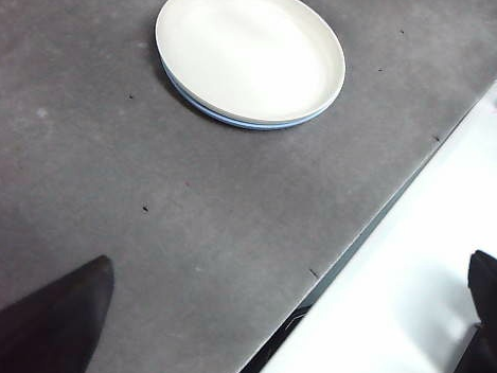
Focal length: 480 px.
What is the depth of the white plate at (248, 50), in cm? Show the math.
Actual size ≈ 20.1 cm
Edges: (158, 18), (340, 86)
Size in the image = √((340 - 158)² + (86 - 18)²) = 194 px
Distance from the camera = focal length × actual size / size in the image = 480 × 20.1 / 194 = 49.7 cm
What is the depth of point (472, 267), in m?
0.119
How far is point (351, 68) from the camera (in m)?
0.572
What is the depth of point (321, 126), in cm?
51.7
